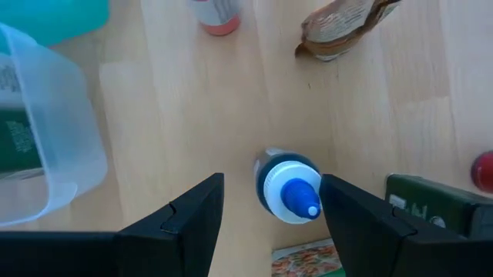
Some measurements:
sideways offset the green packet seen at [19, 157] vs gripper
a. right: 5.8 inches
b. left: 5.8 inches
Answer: b
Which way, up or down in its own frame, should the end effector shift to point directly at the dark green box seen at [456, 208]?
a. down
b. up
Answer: a
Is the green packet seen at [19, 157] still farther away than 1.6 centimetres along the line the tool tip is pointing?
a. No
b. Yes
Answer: b
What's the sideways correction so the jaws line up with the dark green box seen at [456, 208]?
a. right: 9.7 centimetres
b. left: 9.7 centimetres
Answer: a
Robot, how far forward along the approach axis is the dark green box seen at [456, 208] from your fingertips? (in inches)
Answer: 0.5 inches
